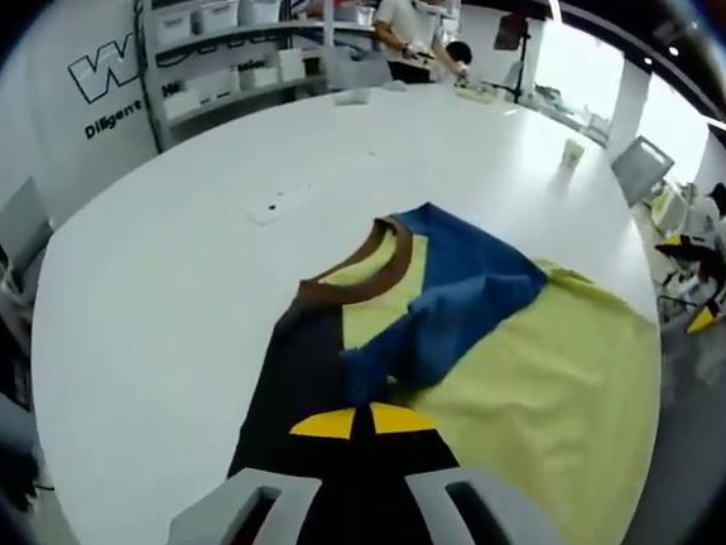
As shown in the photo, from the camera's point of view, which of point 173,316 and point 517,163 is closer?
point 173,316

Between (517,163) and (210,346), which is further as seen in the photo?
(517,163)

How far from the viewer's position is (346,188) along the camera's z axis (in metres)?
0.376

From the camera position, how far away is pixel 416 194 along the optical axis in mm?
370

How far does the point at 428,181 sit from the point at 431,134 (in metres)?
0.267

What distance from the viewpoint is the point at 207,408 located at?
16.7 cm

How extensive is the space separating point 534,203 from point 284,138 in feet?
1.759

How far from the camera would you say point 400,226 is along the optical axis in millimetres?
300

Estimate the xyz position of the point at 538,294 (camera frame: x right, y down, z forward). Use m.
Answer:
(0.191, 0.022, 0.246)

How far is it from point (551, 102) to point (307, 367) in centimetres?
402.8

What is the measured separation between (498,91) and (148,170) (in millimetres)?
2001

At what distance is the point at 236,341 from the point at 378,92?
1182 millimetres

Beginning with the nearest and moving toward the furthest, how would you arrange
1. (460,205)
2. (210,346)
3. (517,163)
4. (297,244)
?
(210,346), (297,244), (460,205), (517,163)

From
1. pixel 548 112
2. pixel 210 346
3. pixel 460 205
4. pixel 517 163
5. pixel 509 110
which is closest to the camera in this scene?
pixel 210 346

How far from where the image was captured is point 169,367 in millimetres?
185

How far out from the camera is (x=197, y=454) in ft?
0.457

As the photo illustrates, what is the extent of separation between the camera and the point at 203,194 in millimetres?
378

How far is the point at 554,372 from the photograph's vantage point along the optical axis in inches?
7.35

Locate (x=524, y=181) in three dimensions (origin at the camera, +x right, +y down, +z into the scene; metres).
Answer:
(0.323, -0.187, 0.445)

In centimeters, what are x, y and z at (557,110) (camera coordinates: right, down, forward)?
(235.7, -201.1, 215.9)

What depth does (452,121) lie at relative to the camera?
69.8cm

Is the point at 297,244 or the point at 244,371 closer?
the point at 244,371

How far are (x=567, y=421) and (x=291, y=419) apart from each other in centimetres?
23.1
